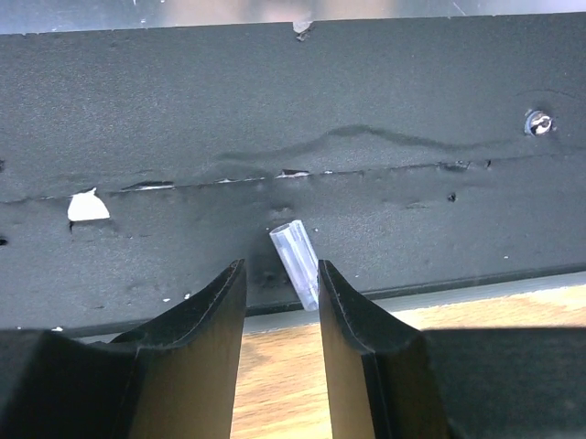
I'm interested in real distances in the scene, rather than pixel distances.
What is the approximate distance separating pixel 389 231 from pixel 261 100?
0.08 meters

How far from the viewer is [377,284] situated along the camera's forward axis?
0.17 m

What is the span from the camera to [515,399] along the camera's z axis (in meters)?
0.03

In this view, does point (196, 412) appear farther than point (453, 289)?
No

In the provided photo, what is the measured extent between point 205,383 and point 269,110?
0.11 m

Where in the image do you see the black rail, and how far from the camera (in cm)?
(276,110), 15.1 cm

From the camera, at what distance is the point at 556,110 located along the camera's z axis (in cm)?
16.7

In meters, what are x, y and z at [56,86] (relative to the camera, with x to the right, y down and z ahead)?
(-0.093, -0.053, 0.139)

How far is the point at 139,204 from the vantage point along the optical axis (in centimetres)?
15.1

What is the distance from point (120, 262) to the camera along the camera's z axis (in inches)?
6.10

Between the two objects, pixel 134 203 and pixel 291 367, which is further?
pixel 291 367

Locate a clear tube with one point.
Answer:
(295, 257)

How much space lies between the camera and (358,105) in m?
0.15

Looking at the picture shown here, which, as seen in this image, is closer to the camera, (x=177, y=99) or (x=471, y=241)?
(x=177, y=99)

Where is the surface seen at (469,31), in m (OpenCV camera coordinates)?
(0.076, -0.083, 0.156)

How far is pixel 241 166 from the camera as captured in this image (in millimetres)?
153

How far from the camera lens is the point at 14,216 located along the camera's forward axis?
14.6 cm

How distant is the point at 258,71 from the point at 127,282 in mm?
106

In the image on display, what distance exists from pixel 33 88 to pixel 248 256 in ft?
0.35
